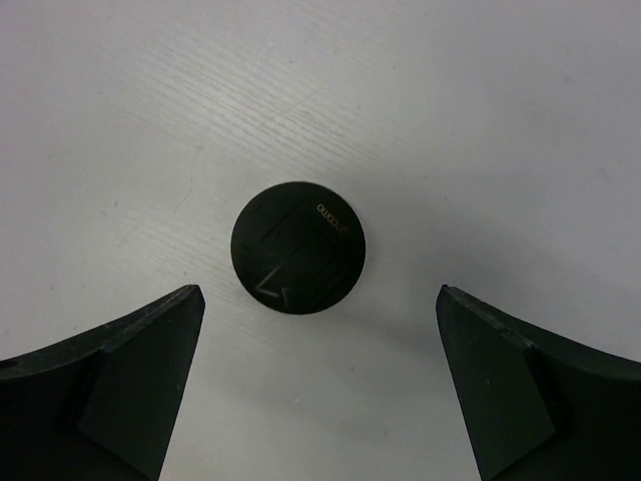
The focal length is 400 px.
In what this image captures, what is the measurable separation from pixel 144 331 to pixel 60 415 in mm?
33

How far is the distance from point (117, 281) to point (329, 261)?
0.386ft

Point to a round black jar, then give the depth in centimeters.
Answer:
(297,246), 17.8 centimeters

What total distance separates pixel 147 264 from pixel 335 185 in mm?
107

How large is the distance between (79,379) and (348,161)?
0.15m

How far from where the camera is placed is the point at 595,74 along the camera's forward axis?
190 mm

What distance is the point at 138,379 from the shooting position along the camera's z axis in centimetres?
9.9

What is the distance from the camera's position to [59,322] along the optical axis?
0.21 m

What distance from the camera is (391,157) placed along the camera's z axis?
19.8 cm

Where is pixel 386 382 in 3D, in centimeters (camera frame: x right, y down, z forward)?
(3.8, 7.8, 21.5)

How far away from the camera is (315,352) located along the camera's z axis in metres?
0.21

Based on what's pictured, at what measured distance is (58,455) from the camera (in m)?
0.07

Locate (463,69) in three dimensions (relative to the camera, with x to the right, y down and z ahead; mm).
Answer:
(71, -83, 191)

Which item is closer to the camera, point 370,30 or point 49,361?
point 49,361

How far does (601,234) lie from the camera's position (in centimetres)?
20.1

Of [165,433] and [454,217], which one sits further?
[454,217]

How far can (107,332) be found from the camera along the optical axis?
97 mm

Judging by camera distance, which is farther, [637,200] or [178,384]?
[637,200]
